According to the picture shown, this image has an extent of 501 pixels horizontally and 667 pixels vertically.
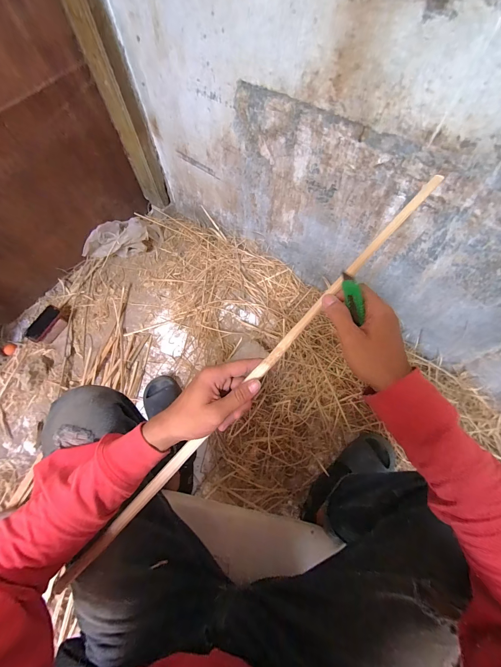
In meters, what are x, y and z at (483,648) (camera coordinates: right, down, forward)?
(0.214, 0.290, 0.249)

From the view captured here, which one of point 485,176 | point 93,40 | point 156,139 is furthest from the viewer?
point 156,139

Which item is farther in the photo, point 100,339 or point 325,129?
point 100,339

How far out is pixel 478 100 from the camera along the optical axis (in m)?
0.396

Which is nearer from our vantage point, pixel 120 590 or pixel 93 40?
pixel 120 590

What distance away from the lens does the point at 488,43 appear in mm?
352

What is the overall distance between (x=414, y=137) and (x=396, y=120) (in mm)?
43

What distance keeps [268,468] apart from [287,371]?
291 millimetres

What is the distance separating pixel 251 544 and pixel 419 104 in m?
0.843

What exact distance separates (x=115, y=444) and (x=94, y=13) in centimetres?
96.5

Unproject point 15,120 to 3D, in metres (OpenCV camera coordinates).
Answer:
(-0.619, -0.561, 0.711)

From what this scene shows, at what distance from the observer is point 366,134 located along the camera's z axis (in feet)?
1.693

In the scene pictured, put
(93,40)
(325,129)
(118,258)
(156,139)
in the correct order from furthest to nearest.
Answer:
(118,258) > (156,139) > (93,40) > (325,129)

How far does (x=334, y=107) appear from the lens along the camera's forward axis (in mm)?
516

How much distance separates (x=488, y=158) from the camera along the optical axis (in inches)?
17.20

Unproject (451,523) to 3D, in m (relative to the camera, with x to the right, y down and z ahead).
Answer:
(0.208, 0.196, 0.279)

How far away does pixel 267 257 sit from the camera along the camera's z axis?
101.1 cm

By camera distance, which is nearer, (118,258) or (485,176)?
(485,176)

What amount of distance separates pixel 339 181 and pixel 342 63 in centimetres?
20.2

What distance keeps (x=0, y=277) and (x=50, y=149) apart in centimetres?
44.7

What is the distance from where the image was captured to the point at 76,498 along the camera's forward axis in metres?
0.305

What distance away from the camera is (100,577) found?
380mm

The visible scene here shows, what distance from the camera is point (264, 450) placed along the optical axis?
0.776 meters
